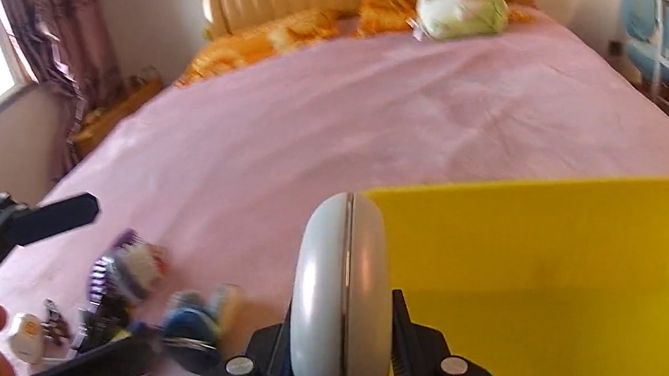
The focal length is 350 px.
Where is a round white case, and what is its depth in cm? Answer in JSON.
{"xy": [341, 316], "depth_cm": 7.5}
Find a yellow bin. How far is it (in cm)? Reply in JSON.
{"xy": [574, 289], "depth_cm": 27.5}
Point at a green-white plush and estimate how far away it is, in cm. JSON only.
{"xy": [460, 5], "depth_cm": 94.5}
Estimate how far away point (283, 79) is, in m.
0.98
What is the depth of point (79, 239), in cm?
56.0
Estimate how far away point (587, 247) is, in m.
0.25
